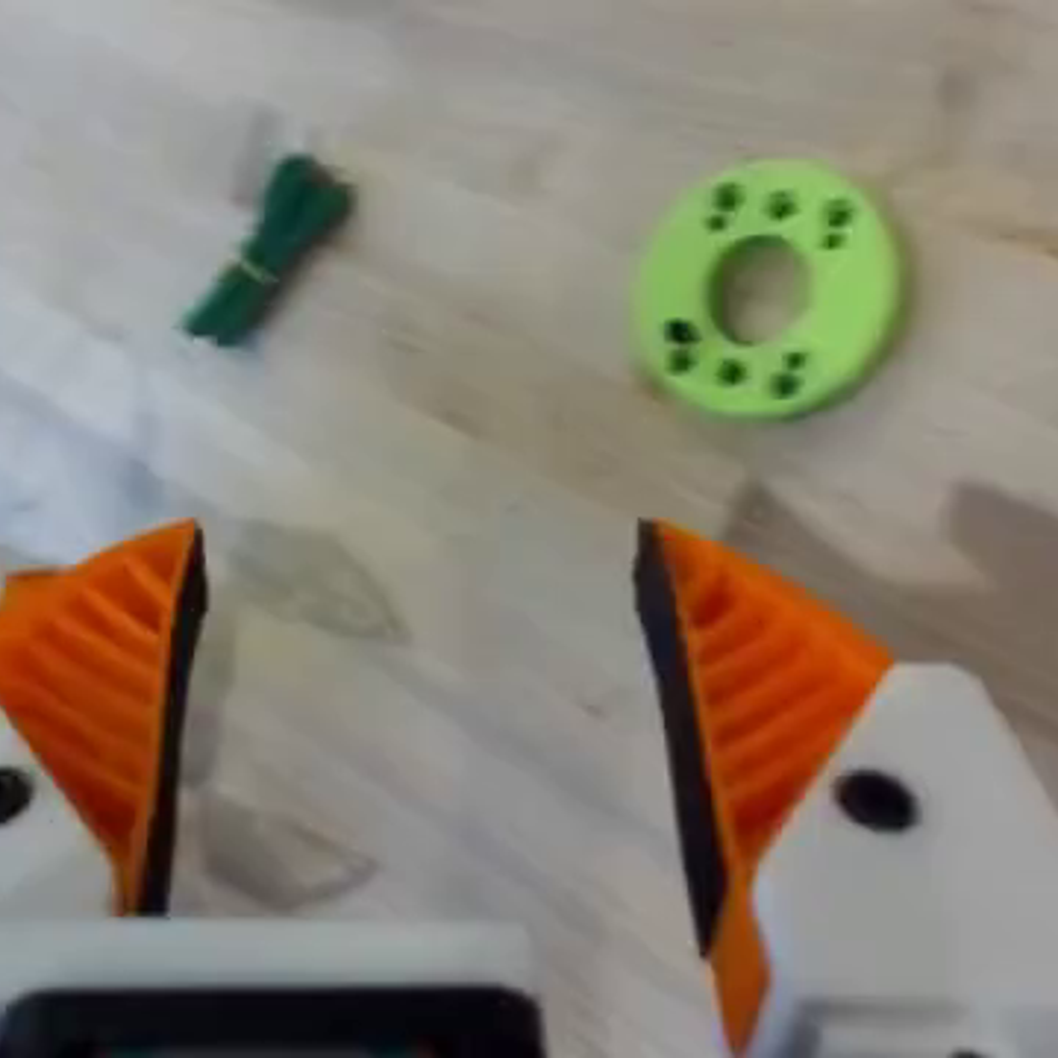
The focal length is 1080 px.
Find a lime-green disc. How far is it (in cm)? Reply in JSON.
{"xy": [789, 204], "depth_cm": 36.9}
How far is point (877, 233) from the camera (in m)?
0.345
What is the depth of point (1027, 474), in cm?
34.4
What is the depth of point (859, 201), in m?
0.347
